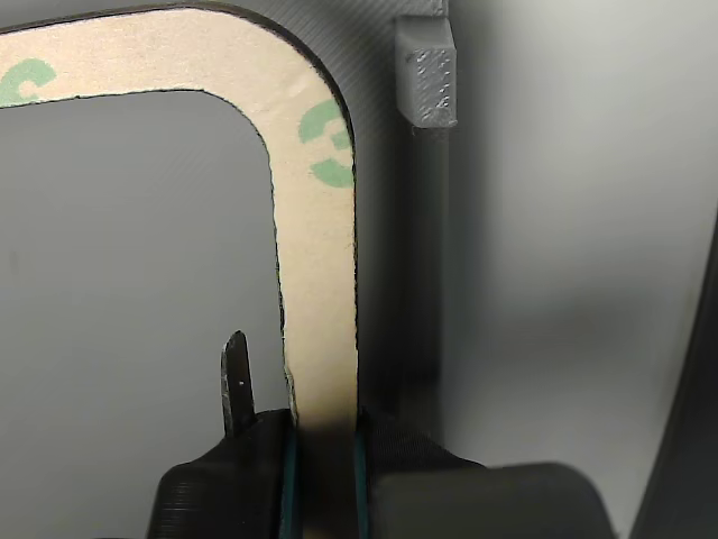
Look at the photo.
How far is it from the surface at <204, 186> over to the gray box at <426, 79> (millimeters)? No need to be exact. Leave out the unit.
60

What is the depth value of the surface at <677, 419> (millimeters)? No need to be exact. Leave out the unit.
230

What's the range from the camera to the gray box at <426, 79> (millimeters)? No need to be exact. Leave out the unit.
110

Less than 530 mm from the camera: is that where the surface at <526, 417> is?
Yes

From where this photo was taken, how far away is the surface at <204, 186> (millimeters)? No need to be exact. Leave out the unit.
151

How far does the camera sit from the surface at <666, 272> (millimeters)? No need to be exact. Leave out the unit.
201

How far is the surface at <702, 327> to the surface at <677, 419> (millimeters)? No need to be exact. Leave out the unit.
37

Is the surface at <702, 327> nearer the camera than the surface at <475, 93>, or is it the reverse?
surface at <475, 93>

